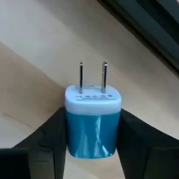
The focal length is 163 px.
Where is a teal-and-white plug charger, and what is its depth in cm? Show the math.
Position in the image: (92, 124)
Edges: (65, 110), (120, 110)
Apparent size = 120 - 65 = 55 px
Physical size ~ 3.0 cm
Distance = focal length * physical size / apparent size = 163 * 3.0 / 55 = 8.9 cm
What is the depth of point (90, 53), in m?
0.102
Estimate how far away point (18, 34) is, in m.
0.097
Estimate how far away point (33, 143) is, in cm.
6.1
